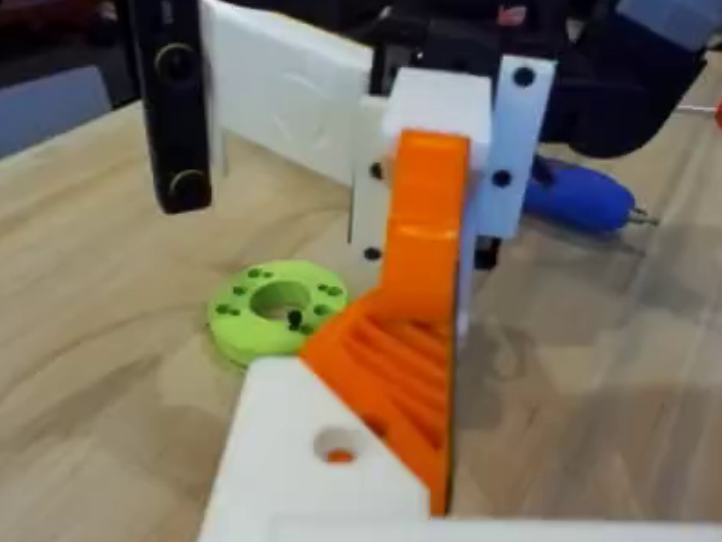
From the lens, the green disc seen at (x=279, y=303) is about 445 millimeters away.
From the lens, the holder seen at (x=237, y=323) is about 410 millimeters away.
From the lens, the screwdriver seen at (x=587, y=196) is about 488 millimeters away.
